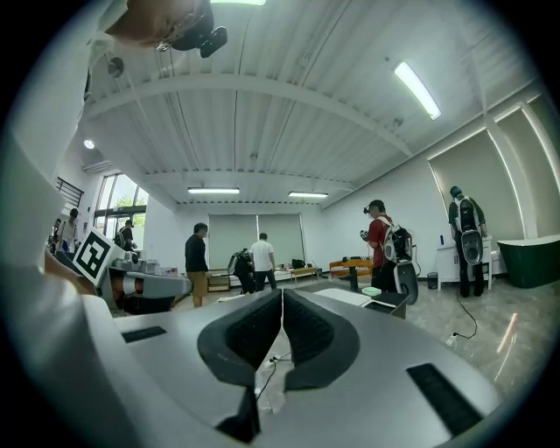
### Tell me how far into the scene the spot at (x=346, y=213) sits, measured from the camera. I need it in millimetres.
4438

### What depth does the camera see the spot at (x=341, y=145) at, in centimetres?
222.0

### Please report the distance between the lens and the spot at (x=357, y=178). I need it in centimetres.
352.5

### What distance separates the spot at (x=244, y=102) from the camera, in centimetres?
131.3

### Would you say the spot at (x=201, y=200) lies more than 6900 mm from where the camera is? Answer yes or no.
No.

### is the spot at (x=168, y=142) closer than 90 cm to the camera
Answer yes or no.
No.

